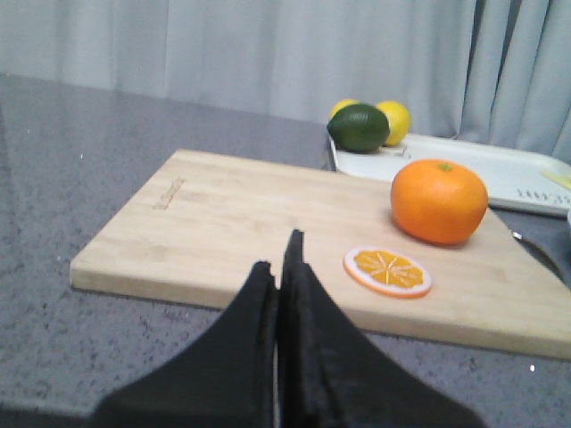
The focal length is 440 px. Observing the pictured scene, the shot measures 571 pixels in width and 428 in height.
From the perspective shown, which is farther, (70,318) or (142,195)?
(142,195)

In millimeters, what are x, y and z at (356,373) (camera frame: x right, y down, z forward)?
(11, 27, 66)

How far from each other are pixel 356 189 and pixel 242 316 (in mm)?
366

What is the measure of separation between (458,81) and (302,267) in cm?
72.9

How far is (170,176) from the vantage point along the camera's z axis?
1.317ft

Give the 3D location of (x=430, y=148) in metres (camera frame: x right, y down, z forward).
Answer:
(0.237, -0.075, 0.720)

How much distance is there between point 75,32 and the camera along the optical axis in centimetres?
74.6

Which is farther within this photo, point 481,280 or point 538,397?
point 481,280

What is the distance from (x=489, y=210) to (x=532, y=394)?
23.9 centimetres

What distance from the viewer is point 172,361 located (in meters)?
0.067

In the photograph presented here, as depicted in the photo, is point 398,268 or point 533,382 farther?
point 398,268

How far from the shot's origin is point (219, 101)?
780 millimetres

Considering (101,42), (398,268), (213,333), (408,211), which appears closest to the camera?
(213,333)

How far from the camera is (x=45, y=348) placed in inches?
8.45

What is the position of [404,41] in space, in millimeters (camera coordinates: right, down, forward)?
(197, -255, 733)

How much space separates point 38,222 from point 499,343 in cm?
32.2

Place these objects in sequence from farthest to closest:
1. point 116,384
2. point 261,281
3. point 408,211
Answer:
point 408,211 → point 116,384 → point 261,281

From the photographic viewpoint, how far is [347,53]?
744 millimetres

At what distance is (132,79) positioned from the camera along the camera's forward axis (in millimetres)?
770

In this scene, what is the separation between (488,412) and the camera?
21.7 cm

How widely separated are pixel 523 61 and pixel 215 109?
0.525 meters

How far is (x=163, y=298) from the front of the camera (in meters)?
0.259

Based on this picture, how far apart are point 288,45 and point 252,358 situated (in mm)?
727
